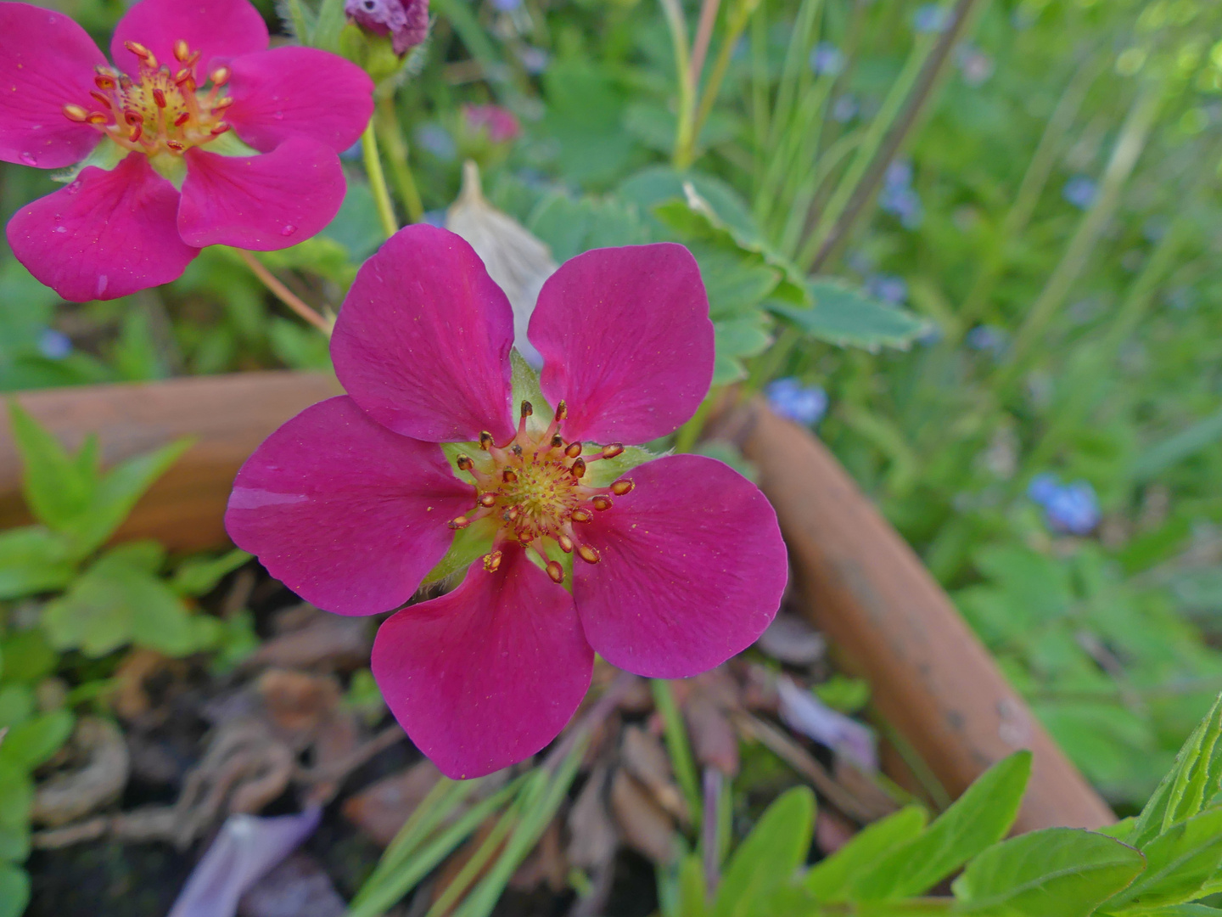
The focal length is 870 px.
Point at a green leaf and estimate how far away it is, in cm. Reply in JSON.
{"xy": [951, 835], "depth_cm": 5.4}
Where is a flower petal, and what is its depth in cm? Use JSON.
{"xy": [344, 509], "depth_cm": 4.7}
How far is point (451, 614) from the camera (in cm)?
4.9
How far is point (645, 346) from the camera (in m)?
0.049
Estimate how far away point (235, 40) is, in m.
0.057
